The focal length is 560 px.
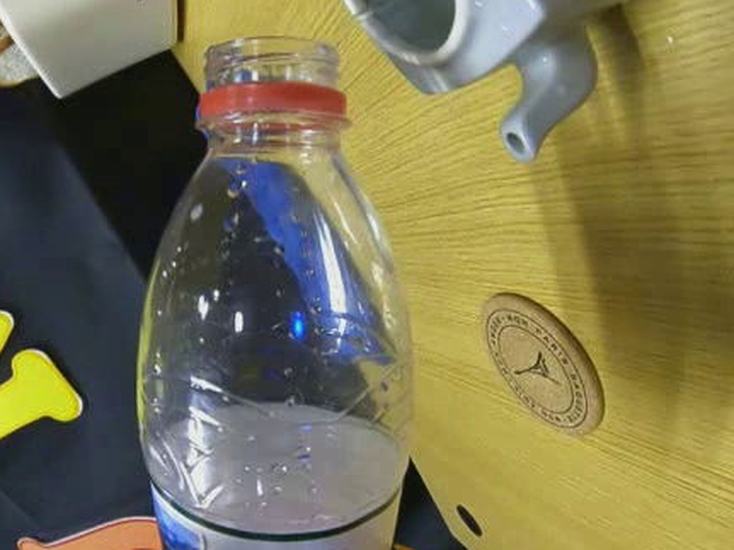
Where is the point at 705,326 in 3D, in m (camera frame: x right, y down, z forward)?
(0.123, 0.016, 0.167)

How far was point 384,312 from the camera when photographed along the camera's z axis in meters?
0.11

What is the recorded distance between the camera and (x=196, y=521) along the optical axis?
0.302 feet

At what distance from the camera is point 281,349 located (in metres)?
0.10

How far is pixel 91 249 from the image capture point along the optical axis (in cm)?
55.2

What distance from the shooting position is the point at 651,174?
156mm

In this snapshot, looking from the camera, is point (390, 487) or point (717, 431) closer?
point (390, 487)

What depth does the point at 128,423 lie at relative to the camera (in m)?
0.58

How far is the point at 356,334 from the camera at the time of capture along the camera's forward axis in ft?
0.33

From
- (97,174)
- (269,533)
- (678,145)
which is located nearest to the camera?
(269,533)

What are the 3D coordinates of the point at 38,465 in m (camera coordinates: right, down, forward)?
(-0.420, 0.275, 0.560)

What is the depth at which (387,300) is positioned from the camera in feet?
0.35

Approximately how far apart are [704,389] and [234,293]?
18.6cm

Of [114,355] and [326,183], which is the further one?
[114,355]

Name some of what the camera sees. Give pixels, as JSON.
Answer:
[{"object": "wooden table", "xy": [729, 309]}]

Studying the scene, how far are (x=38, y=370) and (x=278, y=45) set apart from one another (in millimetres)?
601

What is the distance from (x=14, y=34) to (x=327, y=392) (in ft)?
1.34

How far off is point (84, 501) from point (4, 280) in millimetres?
351
